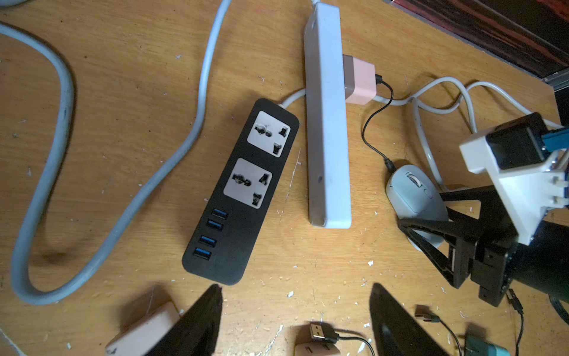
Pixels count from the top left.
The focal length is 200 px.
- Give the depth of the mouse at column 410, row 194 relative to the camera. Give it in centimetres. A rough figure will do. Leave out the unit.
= 24
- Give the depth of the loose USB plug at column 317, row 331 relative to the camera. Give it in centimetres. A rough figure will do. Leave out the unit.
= 20
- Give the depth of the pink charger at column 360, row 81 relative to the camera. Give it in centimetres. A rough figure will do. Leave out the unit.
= 22
